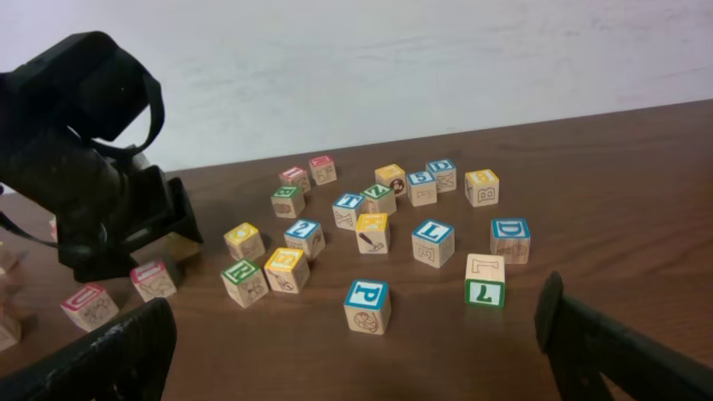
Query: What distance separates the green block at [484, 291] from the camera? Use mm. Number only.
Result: 289
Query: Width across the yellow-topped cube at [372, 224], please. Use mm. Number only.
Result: 32
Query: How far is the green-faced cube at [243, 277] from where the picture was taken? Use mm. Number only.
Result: 329
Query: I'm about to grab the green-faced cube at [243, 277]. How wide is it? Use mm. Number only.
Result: 36
